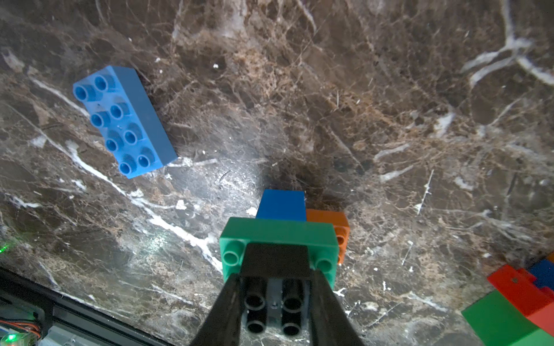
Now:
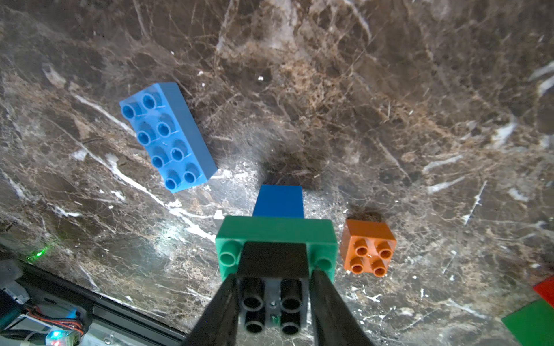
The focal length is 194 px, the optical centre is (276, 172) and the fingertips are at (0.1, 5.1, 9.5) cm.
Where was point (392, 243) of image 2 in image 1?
[351, 233]
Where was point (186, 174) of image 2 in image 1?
[140, 158]
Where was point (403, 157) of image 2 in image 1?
[354, 146]
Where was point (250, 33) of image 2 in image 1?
[204, 21]
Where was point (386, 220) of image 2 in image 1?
[343, 209]
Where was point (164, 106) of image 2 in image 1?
[117, 88]
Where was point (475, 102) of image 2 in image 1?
[415, 92]
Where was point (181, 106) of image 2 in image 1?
[136, 91]
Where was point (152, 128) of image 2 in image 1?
[106, 110]
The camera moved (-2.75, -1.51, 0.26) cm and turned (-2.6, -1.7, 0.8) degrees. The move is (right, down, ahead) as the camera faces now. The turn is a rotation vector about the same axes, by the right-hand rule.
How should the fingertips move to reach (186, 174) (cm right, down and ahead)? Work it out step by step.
Same point in image 1: (140, 158)
Lens distortion: small
Without the rotation = (140, 158) rotated by (2.6, 1.7, -0.8) degrees = (148, 151)
Parallax in x = 148 - 186 = -38 px
Pixels from centre = 148 - 276 = -128 px
Depth = (focal length * move right - pixels from centre * move ahead) / parallax = (194 * (-2.75) - (-128) * 0.26) / (-38) = (-533.5 - (-33.28)) / (-38) = -500.22 / (-38) = 13.2 cm
Right of the camera = (x - centre x) * depth / focal length = (186 - 276) * 13.2 / 194 = -6.1 cm
Down from the camera = (y - centre y) * depth / focal length = (174 - 172) * 13.2 / 194 = 0.1 cm
From the fingertips = (right, down, depth) - fingertips = (-6.1, 0.1, 13.2) - (0.1, 5.1, 9.5) = (-6.2, -5.0, 3.7) cm
Would closing now pinch that exact spot? no
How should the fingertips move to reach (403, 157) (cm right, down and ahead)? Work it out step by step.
Same point in image 1: (354, 146)
Lens distortion: small
Without the rotation = (354, 146) rotated by (2.6, 1.7, -0.8) degrees = (361, 135)
Parallax in x = 361 - 403 = -42 px
Pixels from centre = 361 - 276 = 85 px
Depth = (focal length * move right - pixels from centre * move ahead) / parallax = (194 * (-2.75) - 85 * 0.26) / (-42) = (-533.5 - 22.1) / (-42) = -555.6 / (-42) = 13.2 cm
Right of the camera = (x - centre x) * depth / focal length = (403 - 276) * 13.2 / 194 = 8.6 cm
Down from the camera = (y - centre y) * depth / focal length = (157 - 172) * 13.2 / 194 = -1.0 cm
From the fingertips = (right, down, depth) - fingertips = (8.6, -1.0, 13.2) - (0.1, 5.1, 9.5) = (8.5, -6.1, 3.7) cm
Would closing now pinch that exact spot? no
